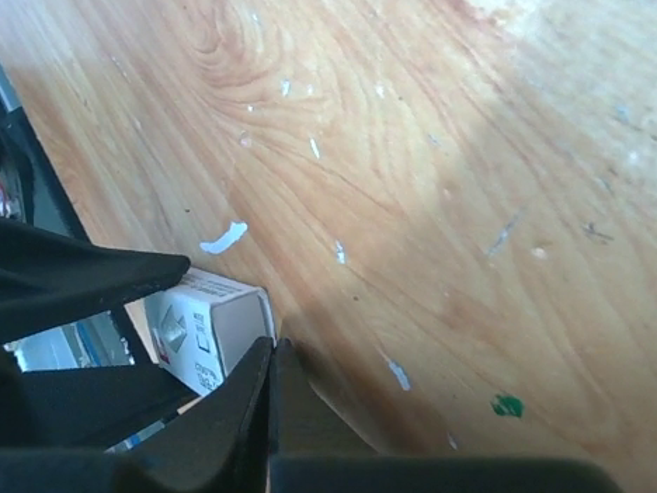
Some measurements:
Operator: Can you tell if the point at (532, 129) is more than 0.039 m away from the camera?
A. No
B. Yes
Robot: B
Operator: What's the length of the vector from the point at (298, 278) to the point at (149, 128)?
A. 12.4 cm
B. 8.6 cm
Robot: B
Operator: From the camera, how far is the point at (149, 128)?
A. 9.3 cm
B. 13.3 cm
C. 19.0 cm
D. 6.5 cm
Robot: C
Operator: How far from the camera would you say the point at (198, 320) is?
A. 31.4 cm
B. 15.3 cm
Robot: B
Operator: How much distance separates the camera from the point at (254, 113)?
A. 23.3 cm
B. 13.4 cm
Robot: B
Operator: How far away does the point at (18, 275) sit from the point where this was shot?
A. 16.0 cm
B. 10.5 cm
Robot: A
